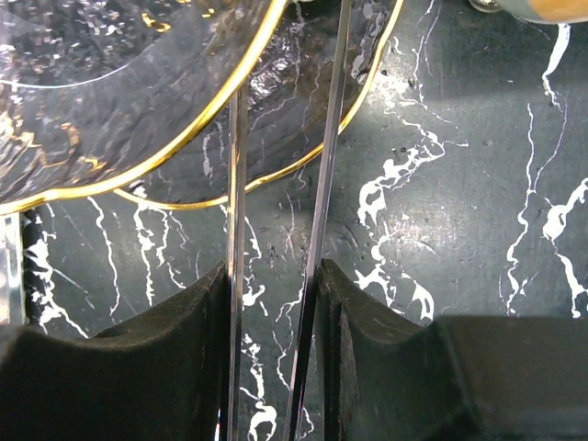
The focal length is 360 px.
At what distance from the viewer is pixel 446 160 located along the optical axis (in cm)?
20.7

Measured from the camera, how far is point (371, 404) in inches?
2.38

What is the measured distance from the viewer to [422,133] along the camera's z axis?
20.5 cm

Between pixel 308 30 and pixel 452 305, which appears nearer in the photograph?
pixel 308 30

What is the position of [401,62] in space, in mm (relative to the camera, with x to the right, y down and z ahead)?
(59, -88, 197)

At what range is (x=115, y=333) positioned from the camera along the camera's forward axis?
70mm

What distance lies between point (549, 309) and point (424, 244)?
0.290 ft

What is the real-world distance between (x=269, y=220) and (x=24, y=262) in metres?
0.194

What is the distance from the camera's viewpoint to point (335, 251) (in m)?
0.232

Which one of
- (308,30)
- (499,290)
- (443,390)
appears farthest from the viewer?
(499,290)

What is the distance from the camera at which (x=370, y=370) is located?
5.4cm

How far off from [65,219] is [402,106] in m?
0.237

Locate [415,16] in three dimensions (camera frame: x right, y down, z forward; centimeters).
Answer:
(6.4, -11.0, 19.0)

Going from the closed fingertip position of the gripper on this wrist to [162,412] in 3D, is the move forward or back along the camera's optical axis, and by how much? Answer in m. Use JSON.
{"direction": "back", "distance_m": 0.086}

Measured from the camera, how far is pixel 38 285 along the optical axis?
0.896 ft

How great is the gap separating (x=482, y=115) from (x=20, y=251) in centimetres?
32.4

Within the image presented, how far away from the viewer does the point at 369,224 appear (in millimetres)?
224

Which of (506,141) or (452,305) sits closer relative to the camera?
(506,141)

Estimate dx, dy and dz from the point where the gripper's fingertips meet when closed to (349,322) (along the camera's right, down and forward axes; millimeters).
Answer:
(20, 5, -71)

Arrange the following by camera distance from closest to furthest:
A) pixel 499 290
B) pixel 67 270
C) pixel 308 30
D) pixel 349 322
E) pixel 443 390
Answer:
pixel 443 390 < pixel 349 322 < pixel 308 30 < pixel 499 290 < pixel 67 270

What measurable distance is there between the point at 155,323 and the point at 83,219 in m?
0.212

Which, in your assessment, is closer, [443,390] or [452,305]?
[443,390]

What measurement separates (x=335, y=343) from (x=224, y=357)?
44 mm

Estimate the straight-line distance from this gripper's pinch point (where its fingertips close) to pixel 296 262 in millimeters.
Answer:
89

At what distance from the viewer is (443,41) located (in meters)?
0.191

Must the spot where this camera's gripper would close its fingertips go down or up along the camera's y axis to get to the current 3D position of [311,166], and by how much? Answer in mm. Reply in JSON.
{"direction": "up", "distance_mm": 51}

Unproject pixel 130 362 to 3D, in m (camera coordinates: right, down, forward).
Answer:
(-0.022, 0.018, 0.047)
